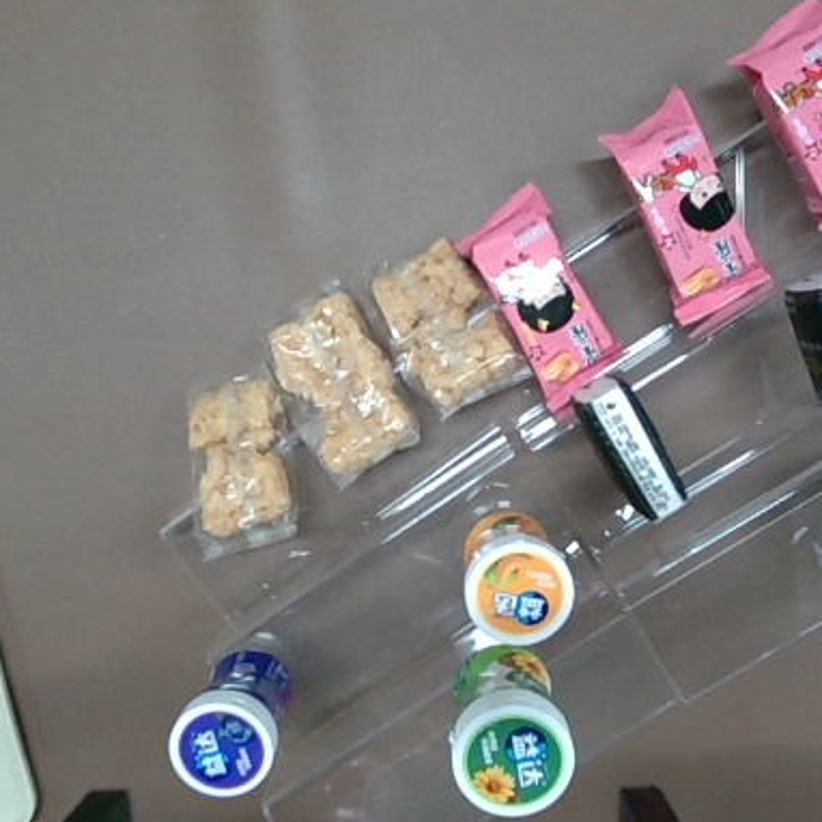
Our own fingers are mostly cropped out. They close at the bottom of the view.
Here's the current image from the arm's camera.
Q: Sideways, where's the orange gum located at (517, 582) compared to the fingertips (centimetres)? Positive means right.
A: +4.9
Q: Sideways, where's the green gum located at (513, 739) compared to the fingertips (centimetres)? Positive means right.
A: +4.3
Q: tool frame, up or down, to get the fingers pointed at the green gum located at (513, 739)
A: down
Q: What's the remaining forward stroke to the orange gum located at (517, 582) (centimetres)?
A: 26.3
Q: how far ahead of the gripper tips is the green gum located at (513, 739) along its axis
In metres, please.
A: 0.206
